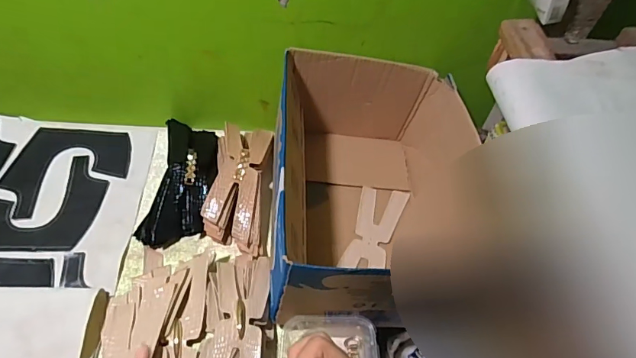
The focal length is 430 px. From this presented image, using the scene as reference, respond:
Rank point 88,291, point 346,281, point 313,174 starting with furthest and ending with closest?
1. point 313,174
2. point 88,291
3. point 346,281

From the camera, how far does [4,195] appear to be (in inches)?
26.45

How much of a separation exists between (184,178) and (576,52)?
1.859 ft

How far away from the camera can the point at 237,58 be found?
684 millimetres

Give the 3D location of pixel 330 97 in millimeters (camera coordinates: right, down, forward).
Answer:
(22, -137, 717)

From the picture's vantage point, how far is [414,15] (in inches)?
24.13

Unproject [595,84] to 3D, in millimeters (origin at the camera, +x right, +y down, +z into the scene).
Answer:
(292, -100, 452)

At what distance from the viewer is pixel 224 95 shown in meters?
0.745

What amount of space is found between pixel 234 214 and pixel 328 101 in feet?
0.817

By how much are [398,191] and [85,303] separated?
0.493 meters

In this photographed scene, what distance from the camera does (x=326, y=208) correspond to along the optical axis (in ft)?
2.266

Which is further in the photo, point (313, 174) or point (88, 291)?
point (313, 174)

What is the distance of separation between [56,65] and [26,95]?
0.097 metres

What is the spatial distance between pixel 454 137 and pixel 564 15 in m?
0.210

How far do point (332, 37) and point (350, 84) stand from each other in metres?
0.089

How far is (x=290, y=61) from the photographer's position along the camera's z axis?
2.183ft

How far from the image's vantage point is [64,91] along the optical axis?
2.361 feet

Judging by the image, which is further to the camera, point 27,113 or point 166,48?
point 27,113

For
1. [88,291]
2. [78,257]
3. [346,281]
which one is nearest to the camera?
[346,281]

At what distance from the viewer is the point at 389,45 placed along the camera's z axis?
2.160 feet

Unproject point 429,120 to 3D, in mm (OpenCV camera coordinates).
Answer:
(186, -98, 716)

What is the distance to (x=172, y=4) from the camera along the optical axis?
1.988ft

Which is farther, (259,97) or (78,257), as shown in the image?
(259,97)
